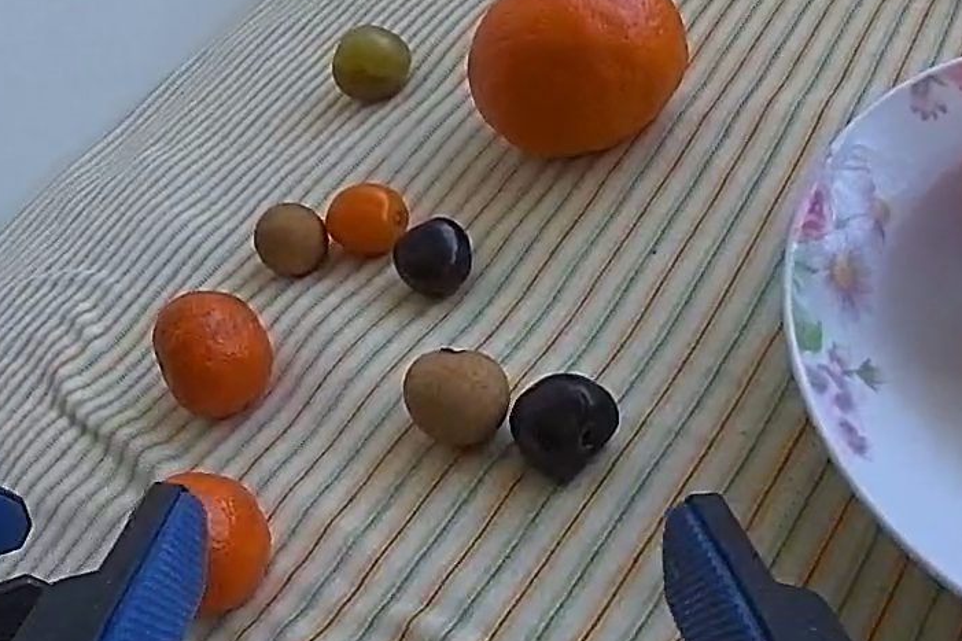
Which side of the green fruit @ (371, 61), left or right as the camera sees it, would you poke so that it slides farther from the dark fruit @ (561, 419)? right
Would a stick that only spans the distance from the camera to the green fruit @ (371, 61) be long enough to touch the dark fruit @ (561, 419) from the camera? yes
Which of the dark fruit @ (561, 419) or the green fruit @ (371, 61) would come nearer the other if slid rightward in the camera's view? the green fruit
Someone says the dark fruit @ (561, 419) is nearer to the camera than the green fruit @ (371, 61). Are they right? yes
